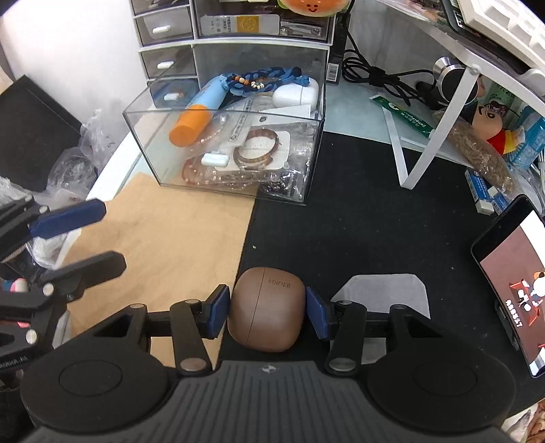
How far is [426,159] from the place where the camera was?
0.18 metres

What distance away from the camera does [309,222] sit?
21.0 cm

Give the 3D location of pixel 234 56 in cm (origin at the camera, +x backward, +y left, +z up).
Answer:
(-22.8, 3.7, 19.0)

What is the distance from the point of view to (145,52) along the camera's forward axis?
0.728 feet

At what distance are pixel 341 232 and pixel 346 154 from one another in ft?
0.33

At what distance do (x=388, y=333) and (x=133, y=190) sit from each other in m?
0.26

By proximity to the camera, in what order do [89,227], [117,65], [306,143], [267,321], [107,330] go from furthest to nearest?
[117,65] > [89,227] > [306,143] > [267,321] > [107,330]

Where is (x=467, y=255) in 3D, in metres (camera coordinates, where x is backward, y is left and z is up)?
(-0.182, -0.187, -0.024)

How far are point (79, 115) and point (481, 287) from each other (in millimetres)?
857

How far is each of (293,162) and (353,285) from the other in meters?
0.10

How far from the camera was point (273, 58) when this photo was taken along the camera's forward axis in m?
0.23

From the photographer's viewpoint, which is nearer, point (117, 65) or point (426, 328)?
point (426, 328)

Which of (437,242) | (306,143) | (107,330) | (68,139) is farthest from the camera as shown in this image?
(68,139)

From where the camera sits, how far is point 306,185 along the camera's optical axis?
0.657 feet

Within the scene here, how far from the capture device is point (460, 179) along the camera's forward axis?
0.767 ft

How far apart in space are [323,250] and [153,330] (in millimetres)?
143

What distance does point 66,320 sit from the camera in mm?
163

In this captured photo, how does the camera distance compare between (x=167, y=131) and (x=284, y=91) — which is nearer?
(x=167, y=131)

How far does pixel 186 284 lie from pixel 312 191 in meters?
0.14

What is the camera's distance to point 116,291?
18.0cm

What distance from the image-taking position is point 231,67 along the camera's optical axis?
0.787 feet

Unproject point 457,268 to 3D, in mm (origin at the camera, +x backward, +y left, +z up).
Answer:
(-177, -168, -34)

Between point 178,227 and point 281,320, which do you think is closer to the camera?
point 281,320
